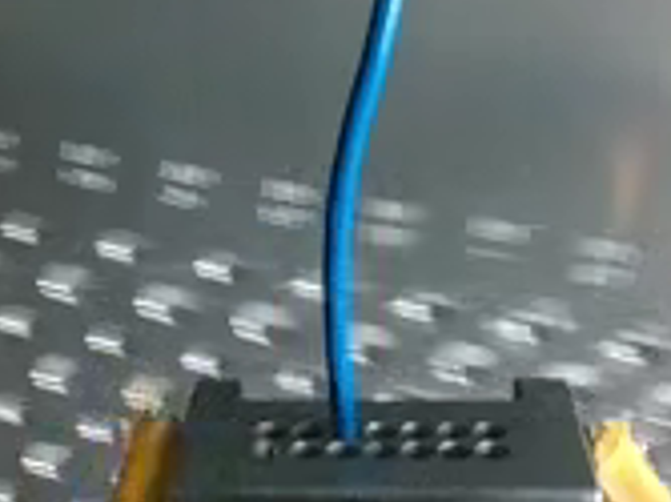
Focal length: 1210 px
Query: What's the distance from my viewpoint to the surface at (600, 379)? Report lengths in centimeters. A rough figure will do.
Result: 22 centimetres
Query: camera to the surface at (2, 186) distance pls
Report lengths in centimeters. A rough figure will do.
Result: 24 centimetres
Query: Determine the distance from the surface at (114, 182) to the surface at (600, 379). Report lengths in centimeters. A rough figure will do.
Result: 10 centimetres
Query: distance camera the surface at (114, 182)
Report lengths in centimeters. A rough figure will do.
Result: 23 centimetres
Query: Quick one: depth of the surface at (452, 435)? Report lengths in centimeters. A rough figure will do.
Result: 12 centimetres
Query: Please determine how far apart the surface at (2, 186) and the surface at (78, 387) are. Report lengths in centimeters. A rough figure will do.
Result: 4 centimetres
